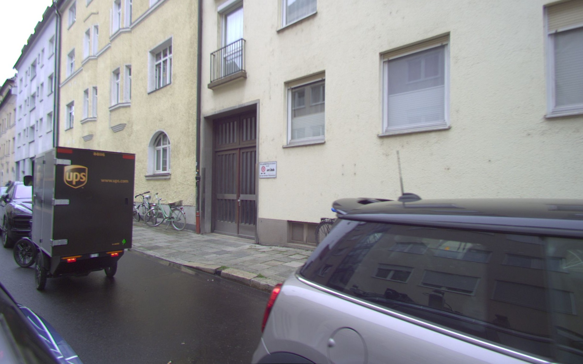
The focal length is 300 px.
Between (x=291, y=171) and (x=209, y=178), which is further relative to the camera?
(x=209, y=178)

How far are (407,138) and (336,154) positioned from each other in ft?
4.77

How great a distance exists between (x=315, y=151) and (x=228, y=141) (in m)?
3.63

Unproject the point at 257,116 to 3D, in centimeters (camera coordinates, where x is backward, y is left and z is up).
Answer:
(-775, 75, 161)

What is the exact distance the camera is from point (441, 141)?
4.95m

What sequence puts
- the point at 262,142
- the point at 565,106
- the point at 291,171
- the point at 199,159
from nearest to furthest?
the point at 565,106 → the point at 291,171 → the point at 262,142 → the point at 199,159

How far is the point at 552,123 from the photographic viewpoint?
13.3 feet

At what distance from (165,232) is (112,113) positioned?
7.59 meters

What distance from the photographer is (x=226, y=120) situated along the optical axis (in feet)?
30.6

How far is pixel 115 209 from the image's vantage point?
4278 mm

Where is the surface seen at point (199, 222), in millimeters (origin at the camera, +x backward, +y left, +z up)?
(-9381, 2716, -1264)

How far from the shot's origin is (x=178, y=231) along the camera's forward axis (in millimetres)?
9750

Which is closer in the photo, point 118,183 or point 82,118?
point 118,183

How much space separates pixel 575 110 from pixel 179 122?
386 inches

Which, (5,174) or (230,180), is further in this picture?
(5,174)

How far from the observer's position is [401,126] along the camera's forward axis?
5.50 metres

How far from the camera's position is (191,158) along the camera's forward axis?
9753 millimetres

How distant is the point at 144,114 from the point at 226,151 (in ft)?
16.9

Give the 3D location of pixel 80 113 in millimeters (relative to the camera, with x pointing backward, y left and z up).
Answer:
(-17893, 12234, 3871)

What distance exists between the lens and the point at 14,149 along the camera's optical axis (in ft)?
113

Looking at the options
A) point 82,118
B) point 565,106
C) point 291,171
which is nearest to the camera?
point 565,106

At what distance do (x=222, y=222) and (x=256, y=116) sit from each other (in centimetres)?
330

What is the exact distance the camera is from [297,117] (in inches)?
286
